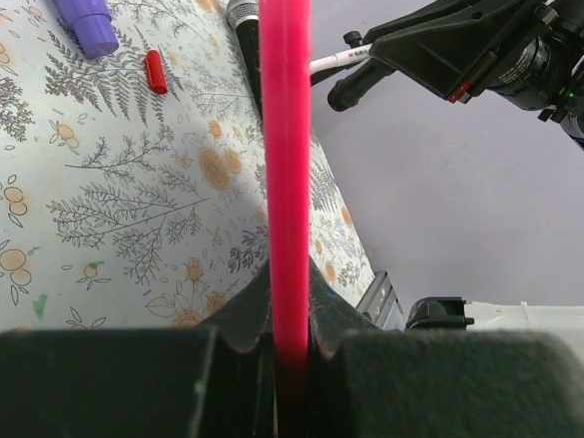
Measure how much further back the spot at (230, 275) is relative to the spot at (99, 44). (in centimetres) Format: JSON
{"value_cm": 6.9}

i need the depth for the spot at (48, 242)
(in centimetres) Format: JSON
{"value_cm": 21.8}

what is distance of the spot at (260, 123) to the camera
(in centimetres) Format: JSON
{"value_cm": 52.7}

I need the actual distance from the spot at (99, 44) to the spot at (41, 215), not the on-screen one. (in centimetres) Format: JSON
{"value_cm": 14.0}

